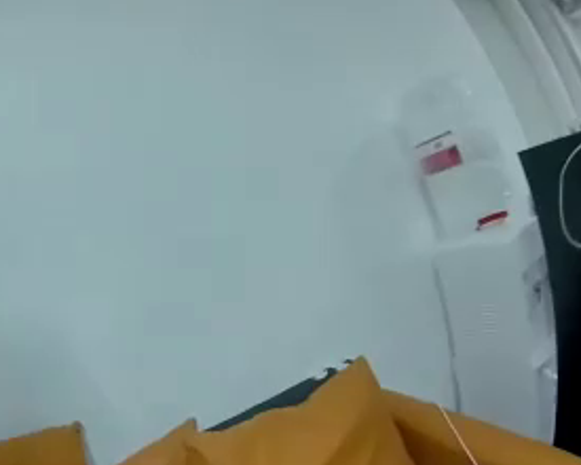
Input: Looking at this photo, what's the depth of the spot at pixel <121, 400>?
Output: 60.6 centimetres
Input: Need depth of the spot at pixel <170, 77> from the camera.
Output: 85.1 centimetres
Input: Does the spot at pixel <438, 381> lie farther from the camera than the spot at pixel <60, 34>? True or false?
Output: True
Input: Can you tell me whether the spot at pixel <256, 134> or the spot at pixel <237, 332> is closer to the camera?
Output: The spot at pixel <237, 332>
